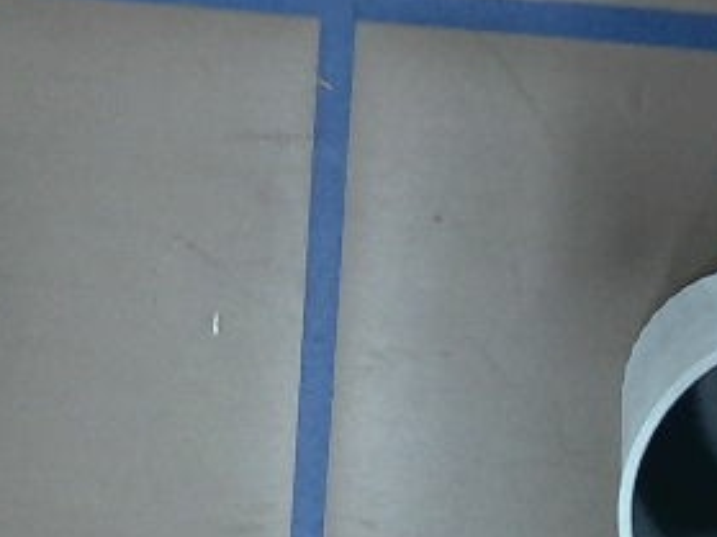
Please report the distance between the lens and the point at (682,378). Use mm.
I'd say 244 mm.
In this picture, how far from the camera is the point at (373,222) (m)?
Roughly 0.349 m.
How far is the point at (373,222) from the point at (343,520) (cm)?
Looks like 9.3 cm.
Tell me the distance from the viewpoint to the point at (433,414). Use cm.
Roughly 35.6 cm.
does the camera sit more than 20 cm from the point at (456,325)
Yep
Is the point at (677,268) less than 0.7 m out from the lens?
Yep
